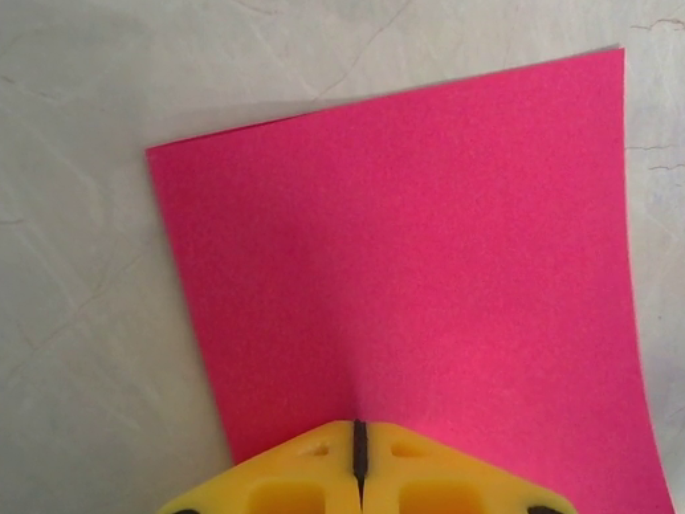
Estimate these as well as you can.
Q1. From the camera's point of view, is point (x=170, y=339) more than 0.1 m away? Return a boolean.
A1. False

Q2. Is point (x=673, y=17) out past 0.05 m from the camera? Return a boolean.
A2. True

Q3. Is point (x=494, y=500) out past 0.1 m from the camera? Return a boolean.
A3. False

Q4. Camera distance of point (x=47, y=245) in metres? Use a full sentence.
A4. Along the camera's viewing axis, point (x=47, y=245) is 0.062 m out.

Q5. Distance of point (x=330, y=460) from the lens in metres? Use a full sentence.
A5. The range from the camera to point (x=330, y=460) is 0.076 m.

